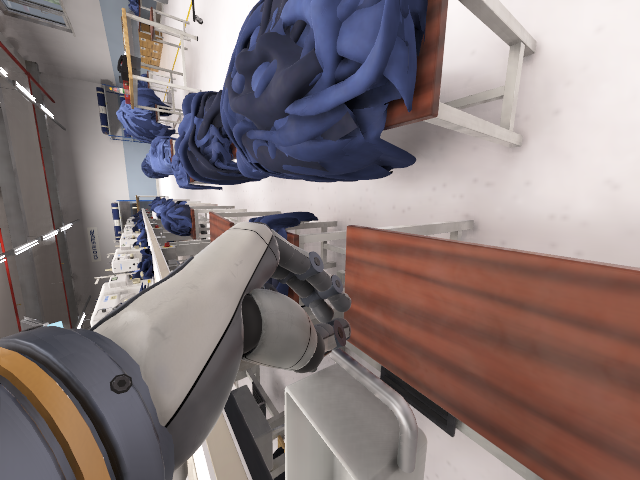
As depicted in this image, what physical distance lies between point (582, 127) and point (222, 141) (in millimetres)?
1142

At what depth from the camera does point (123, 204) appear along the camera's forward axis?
10.501 metres

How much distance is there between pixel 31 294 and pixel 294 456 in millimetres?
9339

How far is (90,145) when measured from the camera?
966.2 cm

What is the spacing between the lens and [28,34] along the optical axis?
6600 millimetres

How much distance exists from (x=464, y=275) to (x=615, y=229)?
1.537 ft

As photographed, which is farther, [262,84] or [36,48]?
[36,48]

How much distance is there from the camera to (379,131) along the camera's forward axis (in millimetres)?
451

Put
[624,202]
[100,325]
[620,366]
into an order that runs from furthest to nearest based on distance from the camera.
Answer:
[624,202]
[620,366]
[100,325]

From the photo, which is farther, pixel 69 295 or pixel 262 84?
pixel 69 295

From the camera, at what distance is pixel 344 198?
120.1 centimetres

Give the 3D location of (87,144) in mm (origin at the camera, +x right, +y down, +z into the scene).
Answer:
(-8827, -3626, 9610)

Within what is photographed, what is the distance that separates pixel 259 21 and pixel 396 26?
36.3 cm

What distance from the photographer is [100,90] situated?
902.7 cm

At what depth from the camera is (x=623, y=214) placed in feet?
1.681

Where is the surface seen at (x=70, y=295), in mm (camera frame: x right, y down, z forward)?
(-9192, 2045, 9326)

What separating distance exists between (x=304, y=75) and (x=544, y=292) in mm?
460

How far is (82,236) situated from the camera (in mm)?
9919

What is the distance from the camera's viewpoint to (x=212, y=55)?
9.032 feet

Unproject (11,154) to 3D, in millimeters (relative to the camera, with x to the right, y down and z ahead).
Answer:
(-6971, -1932, 5720)

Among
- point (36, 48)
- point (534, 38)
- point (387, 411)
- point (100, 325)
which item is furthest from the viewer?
point (36, 48)

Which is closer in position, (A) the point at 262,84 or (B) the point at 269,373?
(A) the point at 262,84

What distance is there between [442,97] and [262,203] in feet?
4.866
